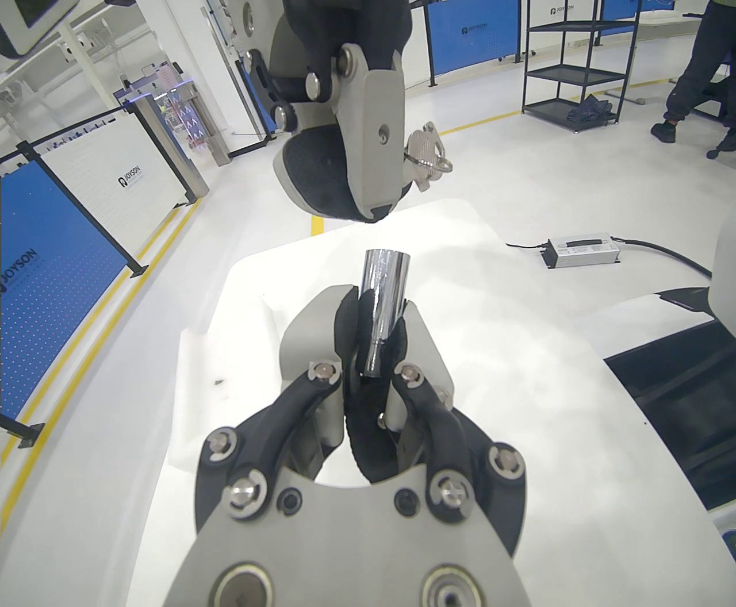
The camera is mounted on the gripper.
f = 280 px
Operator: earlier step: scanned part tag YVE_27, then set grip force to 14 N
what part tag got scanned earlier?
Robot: YVE_27
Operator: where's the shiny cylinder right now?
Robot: it's between the black-padded fingers of the lower gripper.
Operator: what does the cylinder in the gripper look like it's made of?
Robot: shiny metal, maybe chrome-plated
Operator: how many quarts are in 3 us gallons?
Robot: 12 quarts
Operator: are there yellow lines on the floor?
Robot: yes, there are
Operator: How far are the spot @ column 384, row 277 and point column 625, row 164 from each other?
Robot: 2455 millimeters
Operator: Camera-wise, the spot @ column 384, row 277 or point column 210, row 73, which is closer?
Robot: the spot @ column 384, row 277
